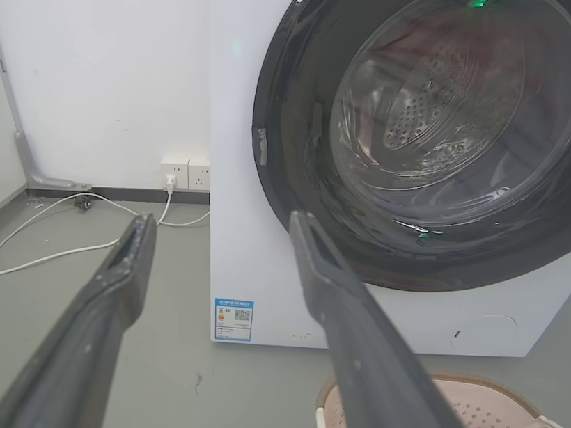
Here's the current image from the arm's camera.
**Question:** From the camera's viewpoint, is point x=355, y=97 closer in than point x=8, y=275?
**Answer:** Yes

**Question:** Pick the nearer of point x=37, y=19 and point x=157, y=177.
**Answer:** point x=37, y=19

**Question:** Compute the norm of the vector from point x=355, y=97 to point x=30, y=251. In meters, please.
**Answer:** 0.971

